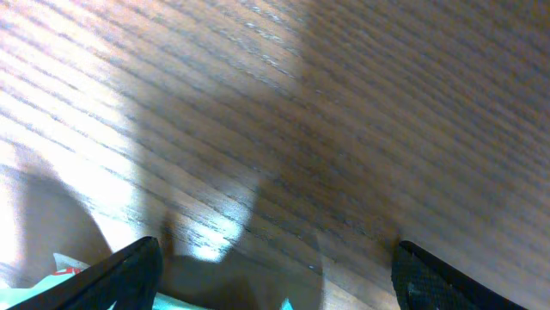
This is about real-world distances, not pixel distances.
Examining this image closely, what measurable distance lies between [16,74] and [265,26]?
3.12 inches

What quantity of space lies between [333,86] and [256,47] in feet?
0.084

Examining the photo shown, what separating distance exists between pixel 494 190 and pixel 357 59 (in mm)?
62

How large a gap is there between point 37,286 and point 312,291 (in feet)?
0.346

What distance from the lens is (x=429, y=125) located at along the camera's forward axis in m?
0.085

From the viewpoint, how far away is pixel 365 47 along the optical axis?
0.081 metres

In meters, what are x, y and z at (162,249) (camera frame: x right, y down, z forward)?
(-0.041, 0.034, 0.100)

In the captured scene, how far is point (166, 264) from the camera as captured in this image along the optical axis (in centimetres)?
10.2

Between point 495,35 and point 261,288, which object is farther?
point 261,288

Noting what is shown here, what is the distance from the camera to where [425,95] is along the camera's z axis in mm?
83

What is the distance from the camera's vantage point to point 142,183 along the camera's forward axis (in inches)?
3.72

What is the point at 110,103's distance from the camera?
88 millimetres

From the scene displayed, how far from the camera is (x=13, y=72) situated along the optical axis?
8.6 cm

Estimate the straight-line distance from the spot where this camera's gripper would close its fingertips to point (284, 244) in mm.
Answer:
5

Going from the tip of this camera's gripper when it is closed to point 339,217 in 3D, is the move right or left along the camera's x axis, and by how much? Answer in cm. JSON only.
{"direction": "right", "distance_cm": 2.2}

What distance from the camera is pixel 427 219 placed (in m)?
0.093

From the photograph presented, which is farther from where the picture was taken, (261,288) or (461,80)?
(261,288)

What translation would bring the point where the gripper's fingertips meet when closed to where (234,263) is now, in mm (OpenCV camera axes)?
(-14, 5, 5)

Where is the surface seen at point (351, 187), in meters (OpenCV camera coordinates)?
(0.024, 0.010, 0.091)

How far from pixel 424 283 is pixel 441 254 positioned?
29mm

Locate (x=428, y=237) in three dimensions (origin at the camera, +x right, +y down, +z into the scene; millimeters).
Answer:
(52, 28, 95)

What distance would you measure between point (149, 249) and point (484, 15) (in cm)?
12.1

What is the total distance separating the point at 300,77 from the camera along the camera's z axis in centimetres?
8.4
